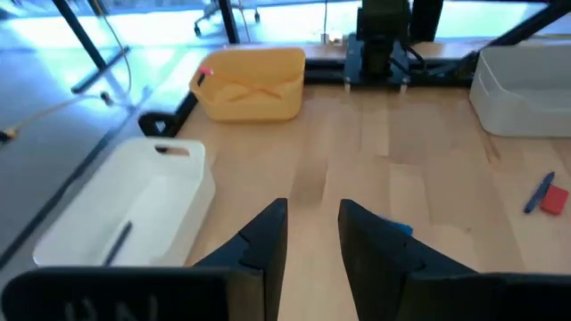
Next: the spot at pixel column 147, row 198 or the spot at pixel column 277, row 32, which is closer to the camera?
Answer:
spot at pixel column 147, row 198
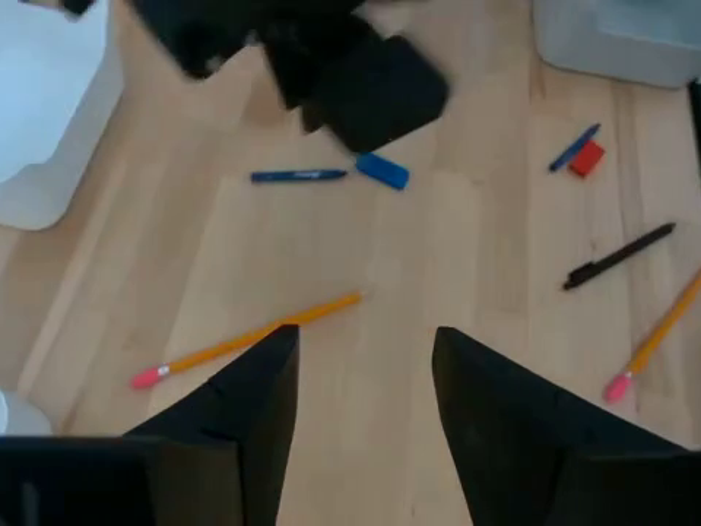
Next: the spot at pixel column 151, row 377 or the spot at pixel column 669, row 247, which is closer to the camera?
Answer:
spot at pixel column 151, row 377
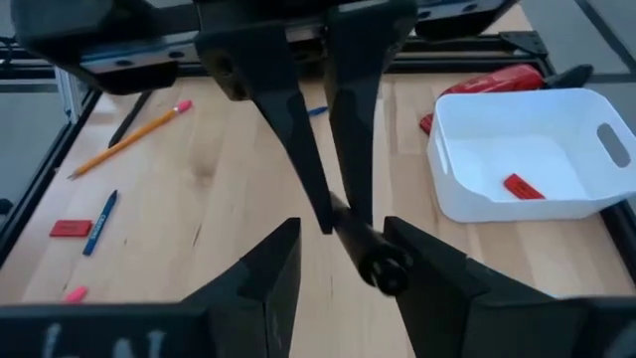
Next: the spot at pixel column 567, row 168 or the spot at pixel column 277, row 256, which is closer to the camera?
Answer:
spot at pixel column 277, row 256
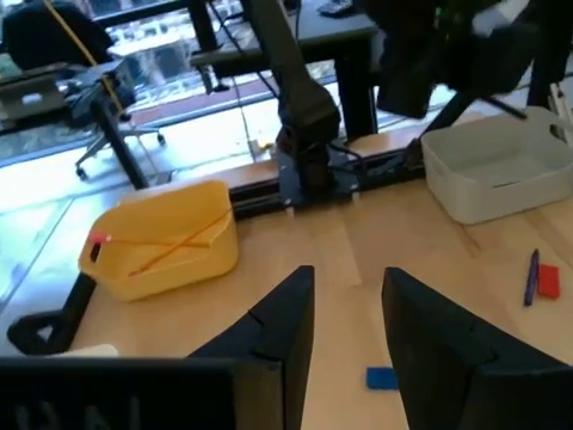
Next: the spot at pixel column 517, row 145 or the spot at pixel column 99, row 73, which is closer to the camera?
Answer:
spot at pixel column 517, row 145
